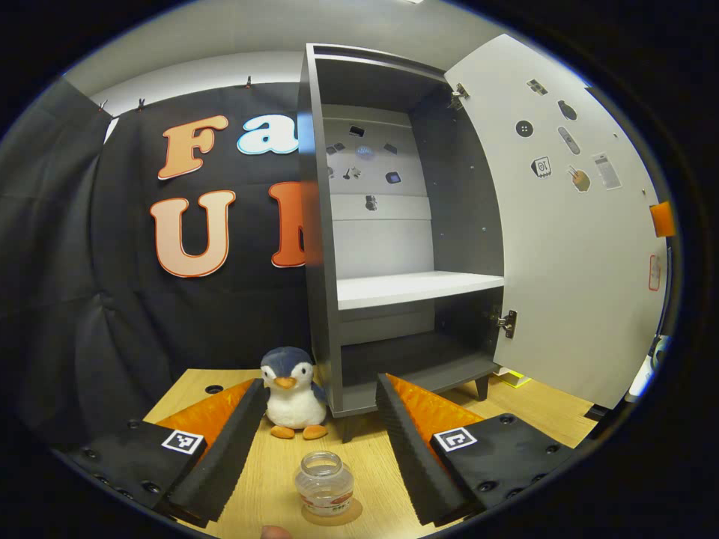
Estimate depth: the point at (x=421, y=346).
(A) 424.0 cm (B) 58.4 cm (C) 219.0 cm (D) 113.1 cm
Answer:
B
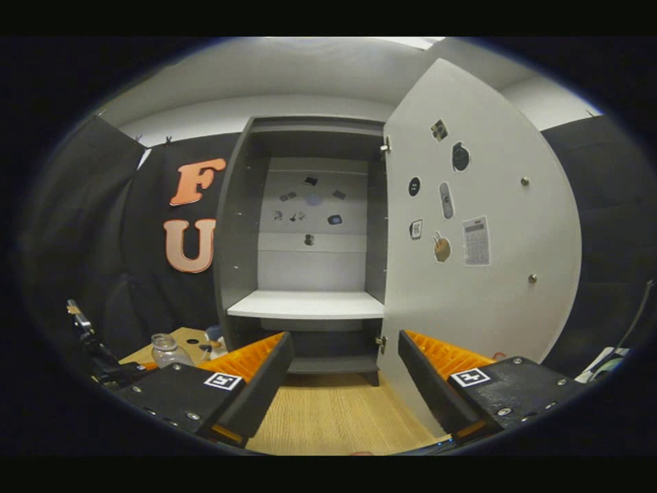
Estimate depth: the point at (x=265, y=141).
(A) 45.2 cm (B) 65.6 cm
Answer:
B
